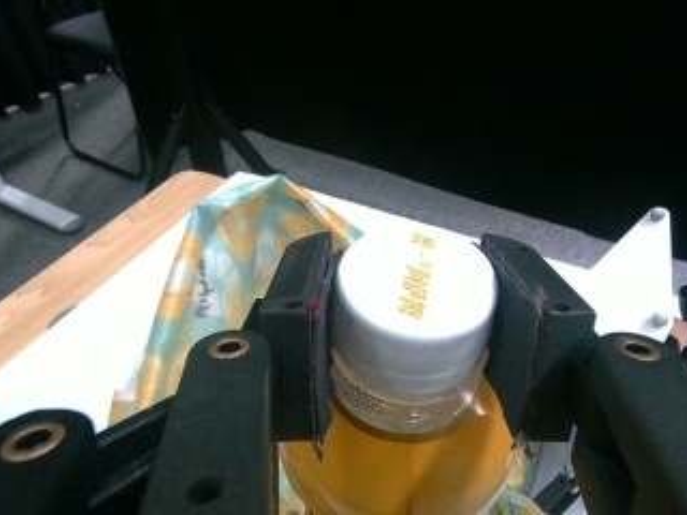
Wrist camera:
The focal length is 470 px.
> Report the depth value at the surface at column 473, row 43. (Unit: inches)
42.4 inches
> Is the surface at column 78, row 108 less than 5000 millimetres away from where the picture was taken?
yes
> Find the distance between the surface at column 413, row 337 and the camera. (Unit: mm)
80 millimetres
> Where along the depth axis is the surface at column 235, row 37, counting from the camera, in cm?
135.4 centimetres
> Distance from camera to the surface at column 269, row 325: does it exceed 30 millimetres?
yes
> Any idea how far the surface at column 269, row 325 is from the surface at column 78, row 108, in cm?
236.5 centimetres
